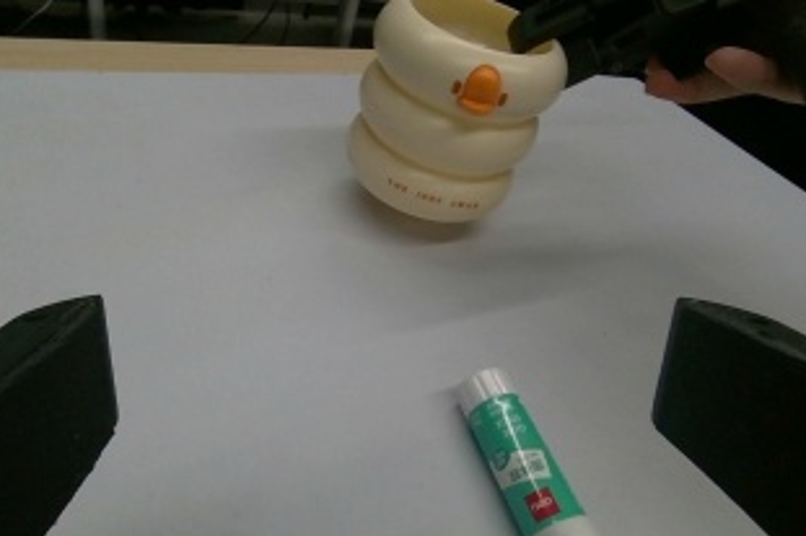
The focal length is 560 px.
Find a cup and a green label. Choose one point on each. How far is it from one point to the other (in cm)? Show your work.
Cup: at (447, 122), depth ≈ 28.1 cm
Green label: at (524, 472), depth ≈ 22.3 cm
Gap across the image ≈ 16.0 cm
Depth gap = 28.1 − 22.3 = 5.8 cm
Straight-line distance = √(gap across the image² + depth gap²) = √(16.0² + 5.8²) = 17.0 cm
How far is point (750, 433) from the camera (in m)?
0.077
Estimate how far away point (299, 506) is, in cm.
21.6
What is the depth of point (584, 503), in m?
0.245
